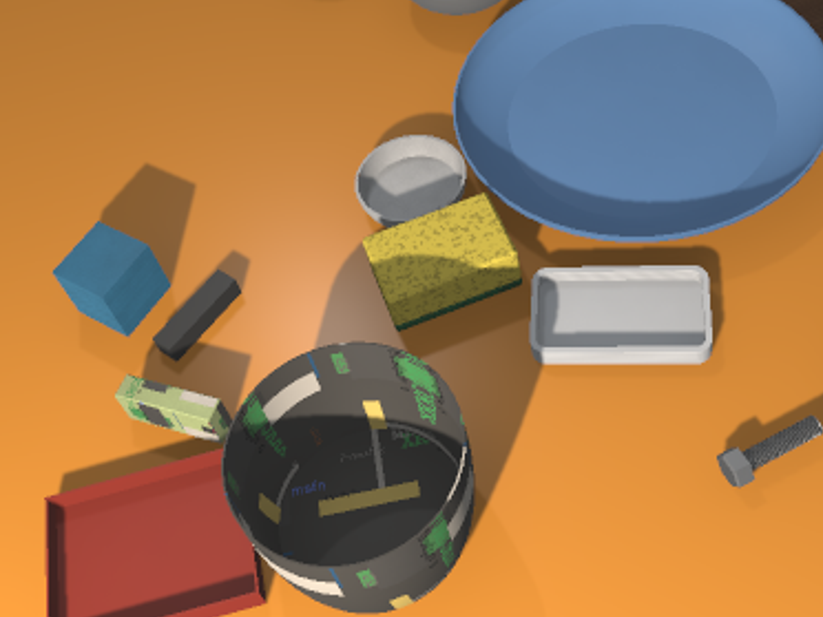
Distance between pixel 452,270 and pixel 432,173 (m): 0.11
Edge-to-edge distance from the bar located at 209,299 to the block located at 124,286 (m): 0.03
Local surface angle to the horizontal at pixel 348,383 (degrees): 86
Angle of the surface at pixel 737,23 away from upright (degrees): 64
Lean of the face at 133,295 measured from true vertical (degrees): 0
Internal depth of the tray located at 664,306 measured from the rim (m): 0.01
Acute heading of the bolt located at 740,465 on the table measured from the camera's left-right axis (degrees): 25
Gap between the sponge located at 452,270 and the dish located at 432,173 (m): 0.01
